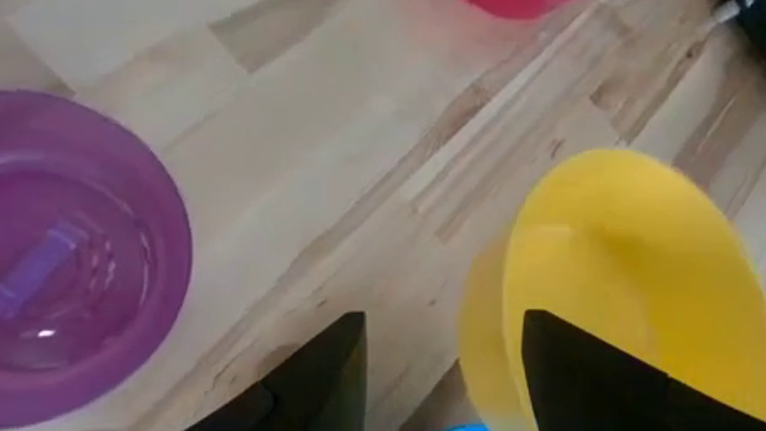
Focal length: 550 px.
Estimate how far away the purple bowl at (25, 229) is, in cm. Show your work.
Actual size ≈ 12.3 cm
Edges: (24, 92), (24, 423)
Size in pixels = 423 − 92 = 331 px
Distance = focal length × actual size ÷ size in pixels = 550 × 12.3 ÷ 331 = 20.4 cm
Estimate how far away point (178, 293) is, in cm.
21.7
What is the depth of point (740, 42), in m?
0.437
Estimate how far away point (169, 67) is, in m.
0.261
